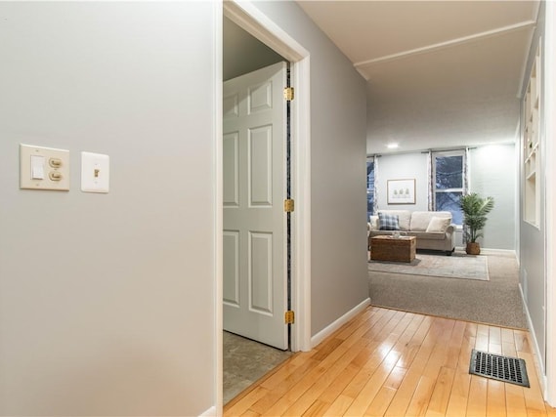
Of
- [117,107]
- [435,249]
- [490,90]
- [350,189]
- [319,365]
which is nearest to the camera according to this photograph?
[117,107]

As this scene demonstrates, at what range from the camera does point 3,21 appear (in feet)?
2.90

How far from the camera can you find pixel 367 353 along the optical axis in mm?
2230

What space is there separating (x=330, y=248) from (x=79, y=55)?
203 cm

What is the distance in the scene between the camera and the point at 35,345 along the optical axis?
0.95 meters

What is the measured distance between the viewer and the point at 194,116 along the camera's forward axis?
1420mm

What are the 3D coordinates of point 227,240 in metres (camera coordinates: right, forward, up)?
(-0.39, 2.58, -0.25)

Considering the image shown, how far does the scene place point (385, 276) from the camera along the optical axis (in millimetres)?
4626

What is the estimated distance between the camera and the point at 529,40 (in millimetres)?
2548

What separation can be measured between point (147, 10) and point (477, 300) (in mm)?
3787

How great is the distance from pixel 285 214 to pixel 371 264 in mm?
3904

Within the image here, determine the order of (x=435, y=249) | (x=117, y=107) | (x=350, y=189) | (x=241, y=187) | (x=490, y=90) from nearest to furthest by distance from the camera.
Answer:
(x=117, y=107)
(x=241, y=187)
(x=350, y=189)
(x=490, y=90)
(x=435, y=249)

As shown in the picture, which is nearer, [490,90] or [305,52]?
[305,52]

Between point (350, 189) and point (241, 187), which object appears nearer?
point (241, 187)

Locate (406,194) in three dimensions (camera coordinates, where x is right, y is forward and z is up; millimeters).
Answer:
(3161, 8092, 336)

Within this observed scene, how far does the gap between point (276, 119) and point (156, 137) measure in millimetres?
1164

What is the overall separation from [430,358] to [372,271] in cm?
292

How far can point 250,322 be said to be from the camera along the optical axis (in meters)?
2.48

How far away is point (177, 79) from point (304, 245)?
1.33 meters

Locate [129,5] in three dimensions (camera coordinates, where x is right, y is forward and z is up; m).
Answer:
(-0.52, 1.18, 0.71)

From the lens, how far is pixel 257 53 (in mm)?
2665

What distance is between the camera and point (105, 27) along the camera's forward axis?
3.65 feet

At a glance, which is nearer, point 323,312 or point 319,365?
point 319,365
